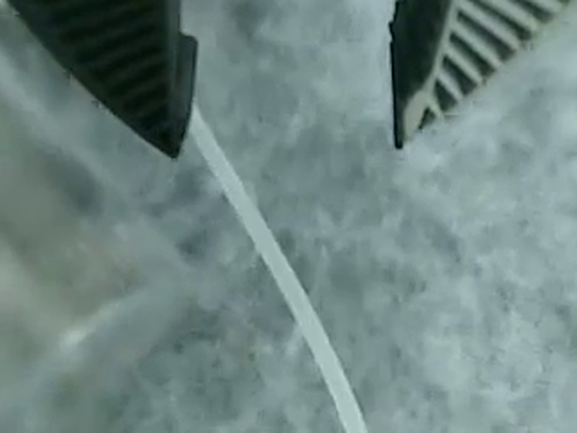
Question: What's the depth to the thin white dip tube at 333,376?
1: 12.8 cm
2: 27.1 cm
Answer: 1

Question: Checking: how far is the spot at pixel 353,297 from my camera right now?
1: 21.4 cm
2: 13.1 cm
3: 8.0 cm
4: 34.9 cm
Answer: 2

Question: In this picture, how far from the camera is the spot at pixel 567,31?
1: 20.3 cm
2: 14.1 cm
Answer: 2

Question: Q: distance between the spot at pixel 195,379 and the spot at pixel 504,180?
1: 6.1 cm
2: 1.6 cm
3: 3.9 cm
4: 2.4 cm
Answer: 1

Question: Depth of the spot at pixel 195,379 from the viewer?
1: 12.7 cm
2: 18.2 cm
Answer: 1

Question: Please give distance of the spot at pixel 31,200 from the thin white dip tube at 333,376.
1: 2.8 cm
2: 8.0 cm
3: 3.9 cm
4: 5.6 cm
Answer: 4

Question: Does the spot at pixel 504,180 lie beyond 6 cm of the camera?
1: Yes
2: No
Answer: 1

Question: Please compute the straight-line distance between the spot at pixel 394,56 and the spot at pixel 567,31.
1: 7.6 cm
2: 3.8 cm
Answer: 2

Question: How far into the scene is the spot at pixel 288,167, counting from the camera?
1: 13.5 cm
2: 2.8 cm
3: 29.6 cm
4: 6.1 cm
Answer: 1

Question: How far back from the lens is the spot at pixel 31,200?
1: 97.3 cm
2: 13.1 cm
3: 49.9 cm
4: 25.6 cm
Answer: 2

